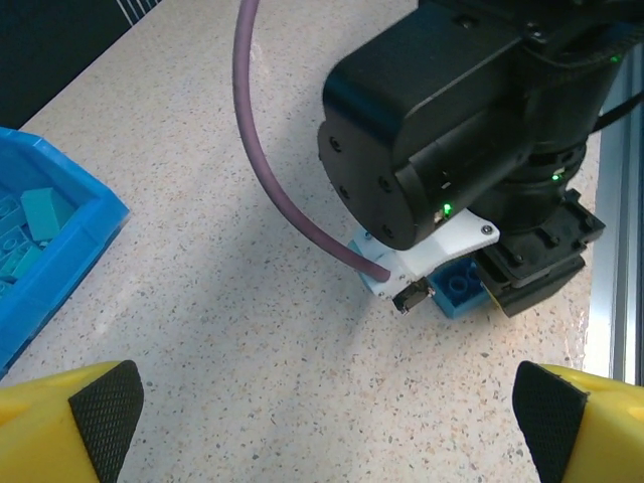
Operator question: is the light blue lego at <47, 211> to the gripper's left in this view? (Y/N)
Y

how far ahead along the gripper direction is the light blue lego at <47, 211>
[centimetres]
27.7 cm forward.

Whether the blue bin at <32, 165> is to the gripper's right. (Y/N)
N

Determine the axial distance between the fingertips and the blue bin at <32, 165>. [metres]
0.275 m ahead.

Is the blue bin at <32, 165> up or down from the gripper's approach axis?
Shift down.

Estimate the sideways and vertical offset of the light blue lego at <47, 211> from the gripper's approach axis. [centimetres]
Move 27.4 cm left and 7.4 cm down.

